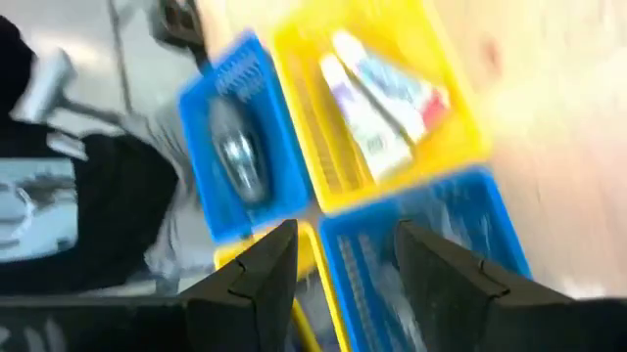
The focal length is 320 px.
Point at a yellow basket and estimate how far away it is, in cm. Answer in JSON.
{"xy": [395, 24], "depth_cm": 24.5}
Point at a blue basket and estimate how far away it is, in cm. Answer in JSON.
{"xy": [240, 77], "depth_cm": 29.8}
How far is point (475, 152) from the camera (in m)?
0.168
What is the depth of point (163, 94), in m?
1.886
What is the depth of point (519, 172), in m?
0.202
